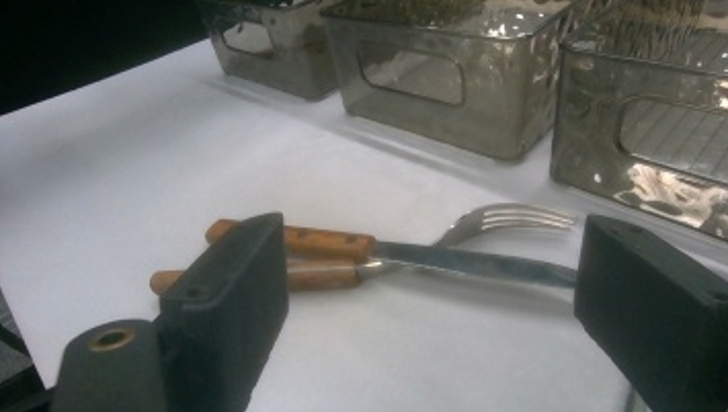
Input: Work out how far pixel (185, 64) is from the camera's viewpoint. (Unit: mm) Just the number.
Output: 505
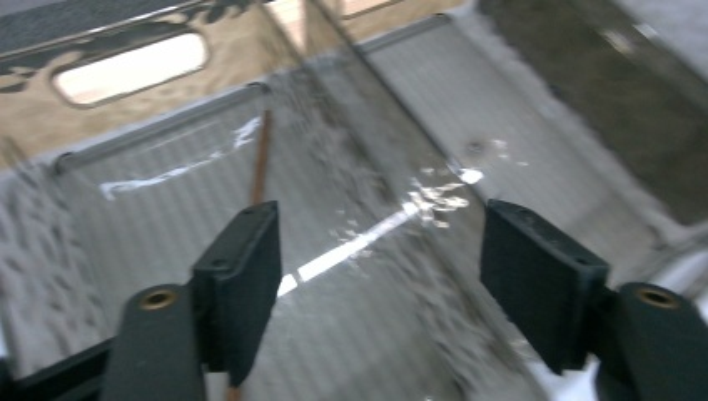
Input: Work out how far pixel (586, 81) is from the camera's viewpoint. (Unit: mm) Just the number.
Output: 268
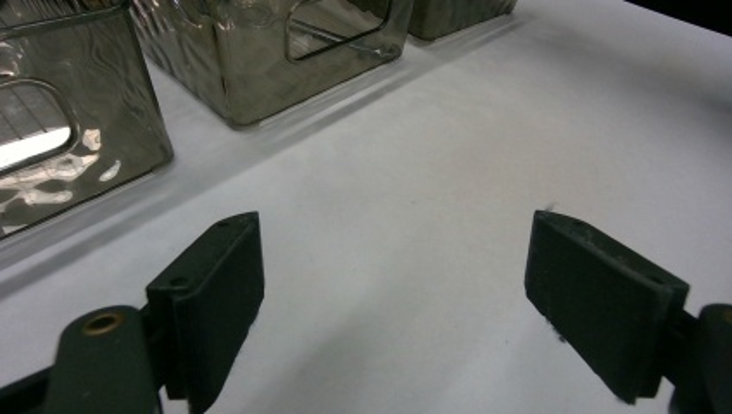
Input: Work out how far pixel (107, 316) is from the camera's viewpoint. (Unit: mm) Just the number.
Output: 63
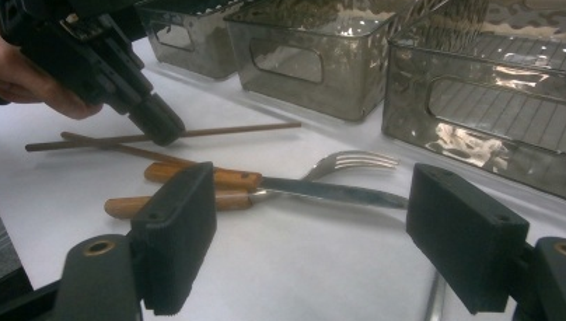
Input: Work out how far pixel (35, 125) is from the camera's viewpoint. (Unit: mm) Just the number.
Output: 339
